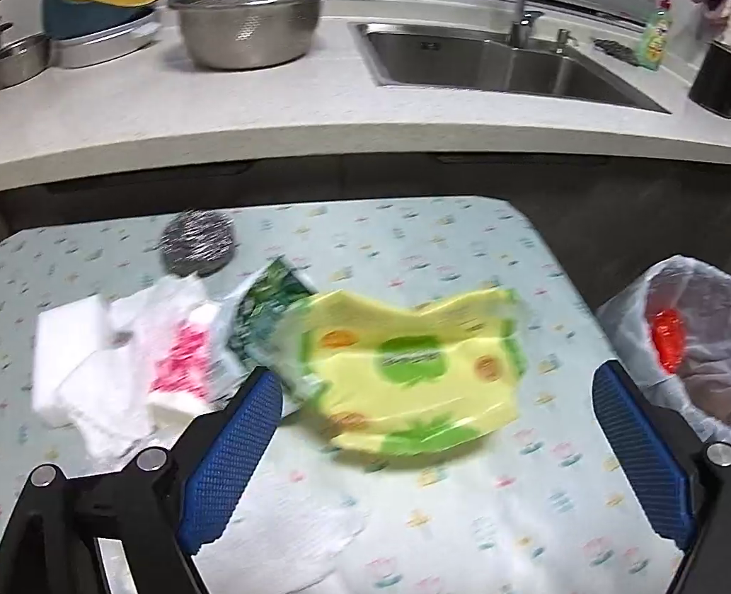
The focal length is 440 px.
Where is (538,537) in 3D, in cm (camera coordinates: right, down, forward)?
(10.2, 15.8, 23.3)

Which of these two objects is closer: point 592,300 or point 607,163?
point 607,163

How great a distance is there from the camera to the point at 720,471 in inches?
2.26

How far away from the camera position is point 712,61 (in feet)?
2.097

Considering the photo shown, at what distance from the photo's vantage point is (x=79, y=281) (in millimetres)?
374

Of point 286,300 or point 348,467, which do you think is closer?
point 348,467

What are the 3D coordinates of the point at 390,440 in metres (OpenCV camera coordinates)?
(0.013, 0.085, 0.251)

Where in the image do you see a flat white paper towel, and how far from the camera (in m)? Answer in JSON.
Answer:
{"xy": [284, 551], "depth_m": 0.231}

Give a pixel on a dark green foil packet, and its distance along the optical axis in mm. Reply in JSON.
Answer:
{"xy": [266, 299], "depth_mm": 306}

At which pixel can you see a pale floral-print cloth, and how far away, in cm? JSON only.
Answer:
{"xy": [467, 551], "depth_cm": 23.1}

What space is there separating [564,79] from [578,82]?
4.4 centimetres

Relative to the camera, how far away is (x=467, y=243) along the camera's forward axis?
16.82 inches

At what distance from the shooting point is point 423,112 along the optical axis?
1.605 feet

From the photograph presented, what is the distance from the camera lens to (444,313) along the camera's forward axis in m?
0.269

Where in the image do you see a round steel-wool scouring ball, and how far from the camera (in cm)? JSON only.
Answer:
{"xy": [199, 246], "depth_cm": 36.9}

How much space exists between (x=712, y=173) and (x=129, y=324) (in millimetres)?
955

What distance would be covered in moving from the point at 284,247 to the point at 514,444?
0.269 meters

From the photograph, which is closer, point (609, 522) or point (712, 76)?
point (609, 522)

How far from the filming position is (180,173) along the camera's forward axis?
46.6cm

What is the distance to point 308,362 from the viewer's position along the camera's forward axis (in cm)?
26.6

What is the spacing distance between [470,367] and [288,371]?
119mm
